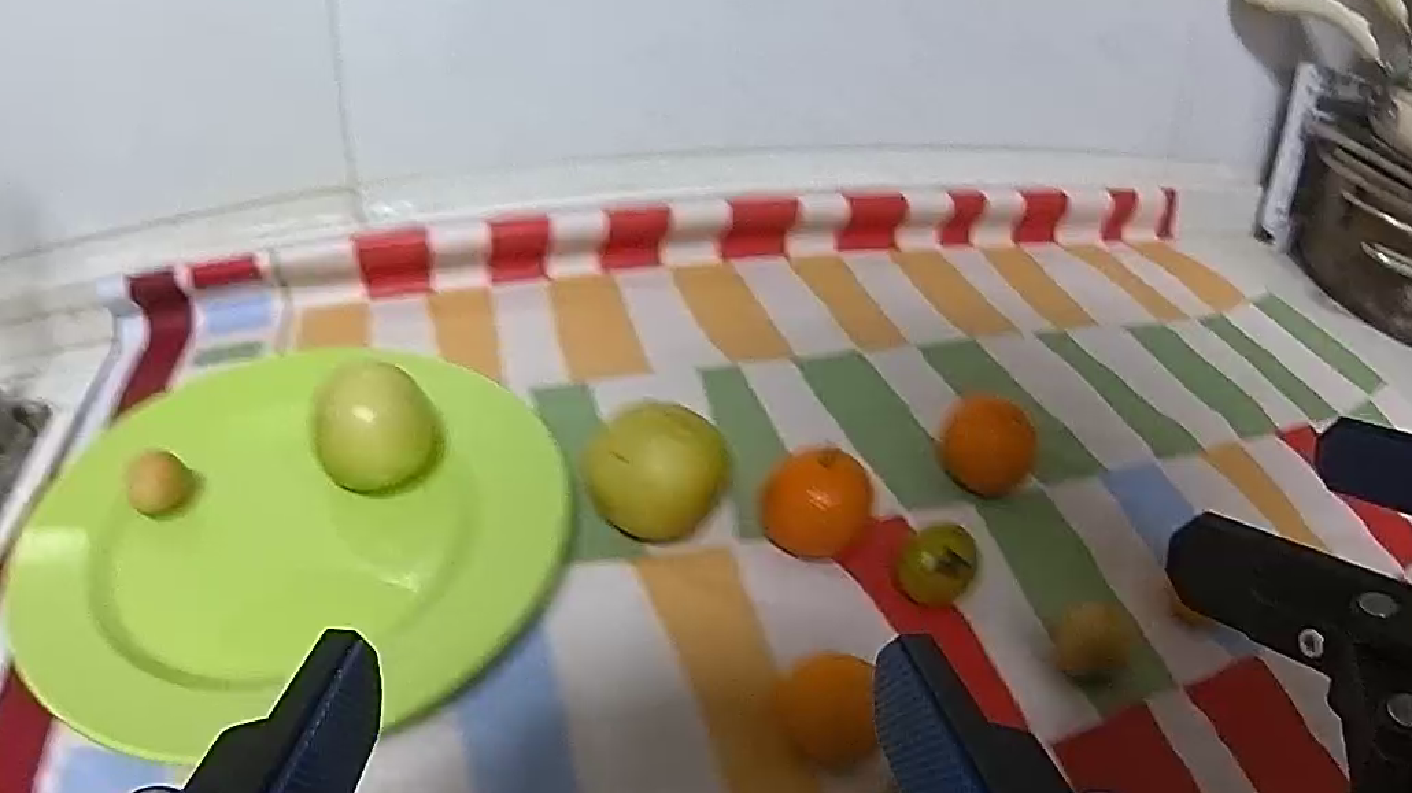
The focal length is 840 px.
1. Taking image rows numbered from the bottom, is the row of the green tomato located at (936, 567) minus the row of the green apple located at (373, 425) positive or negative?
negative
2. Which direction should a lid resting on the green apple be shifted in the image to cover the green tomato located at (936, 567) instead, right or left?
right
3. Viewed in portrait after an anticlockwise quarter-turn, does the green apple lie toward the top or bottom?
bottom
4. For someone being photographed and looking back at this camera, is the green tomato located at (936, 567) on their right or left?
left
